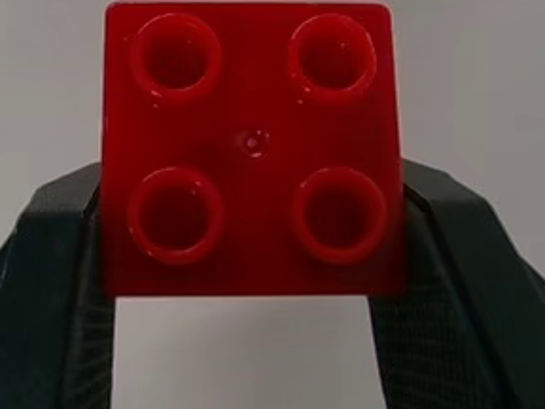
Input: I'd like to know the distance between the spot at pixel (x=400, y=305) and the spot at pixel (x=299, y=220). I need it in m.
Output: Around 0.015m.
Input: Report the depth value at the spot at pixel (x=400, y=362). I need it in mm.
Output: Around 86mm.
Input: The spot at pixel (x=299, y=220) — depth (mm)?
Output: Around 79mm.
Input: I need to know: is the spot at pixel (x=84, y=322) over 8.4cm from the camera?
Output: Nope.
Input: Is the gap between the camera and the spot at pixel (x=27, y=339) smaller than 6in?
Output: Yep.
